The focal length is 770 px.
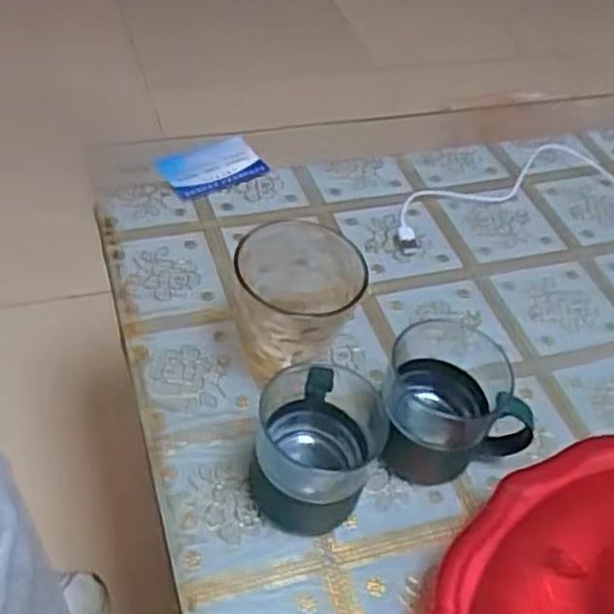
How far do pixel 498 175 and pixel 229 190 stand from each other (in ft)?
0.853

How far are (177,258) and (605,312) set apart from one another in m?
0.345

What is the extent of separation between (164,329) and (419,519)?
219mm

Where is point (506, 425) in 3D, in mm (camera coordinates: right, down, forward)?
(128, 76, 531)

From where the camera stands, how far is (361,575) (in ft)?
1.543

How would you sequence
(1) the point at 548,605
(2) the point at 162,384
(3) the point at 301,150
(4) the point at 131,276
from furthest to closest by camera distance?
(3) the point at 301,150
(4) the point at 131,276
(2) the point at 162,384
(1) the point at 548,605

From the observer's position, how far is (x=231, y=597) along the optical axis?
0.449 m

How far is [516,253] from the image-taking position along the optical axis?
67.9 centimetres

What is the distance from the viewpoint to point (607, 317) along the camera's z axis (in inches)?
25.31

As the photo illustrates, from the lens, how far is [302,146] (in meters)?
0.763

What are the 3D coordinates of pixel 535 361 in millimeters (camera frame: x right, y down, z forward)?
(166, 38, 597)

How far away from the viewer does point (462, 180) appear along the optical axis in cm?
73.3

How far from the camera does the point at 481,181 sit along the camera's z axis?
0.735 m

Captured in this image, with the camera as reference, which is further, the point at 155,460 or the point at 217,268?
the point at 217,268

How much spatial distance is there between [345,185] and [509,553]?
1.141ft

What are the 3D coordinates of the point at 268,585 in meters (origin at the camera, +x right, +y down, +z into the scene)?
(-0.024, 0.159, 0.457)

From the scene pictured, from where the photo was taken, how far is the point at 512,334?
2.012ft

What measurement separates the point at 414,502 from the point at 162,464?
0.530ft

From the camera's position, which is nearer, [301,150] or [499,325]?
[499,325]

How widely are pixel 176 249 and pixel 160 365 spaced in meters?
0.117

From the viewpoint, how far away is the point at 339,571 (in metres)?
0.470

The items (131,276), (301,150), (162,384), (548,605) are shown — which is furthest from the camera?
(301,150)

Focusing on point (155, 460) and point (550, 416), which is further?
point (550, 416)
